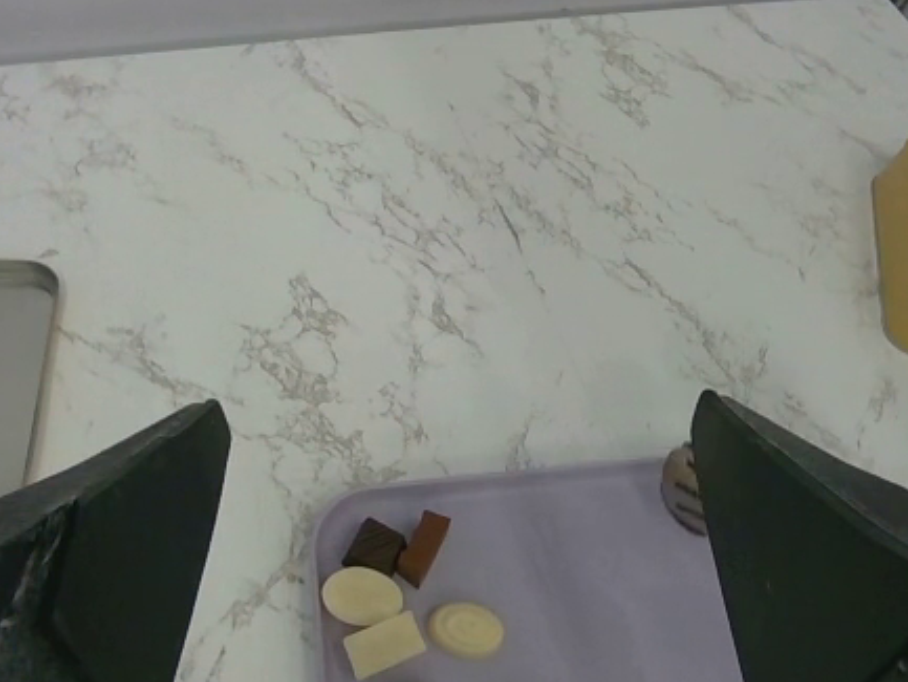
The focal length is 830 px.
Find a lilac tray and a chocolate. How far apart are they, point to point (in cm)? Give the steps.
Lilac tray: at (600, 586), depth ≈ 44.6 cm
Chocolate: at (418, 557), depth ≈ 42.1 cm
Offset across the image ≈ 10.1 cm
Depth offset = 44.6 - 42.1 = 2.5 cm
Straight-line distance = √(offset across the image² + depth offset²) = √(10.1² + 2.5²) = 10.4 cm
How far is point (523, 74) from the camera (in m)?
0.669
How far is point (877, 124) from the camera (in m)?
0.722
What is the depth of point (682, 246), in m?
0.598
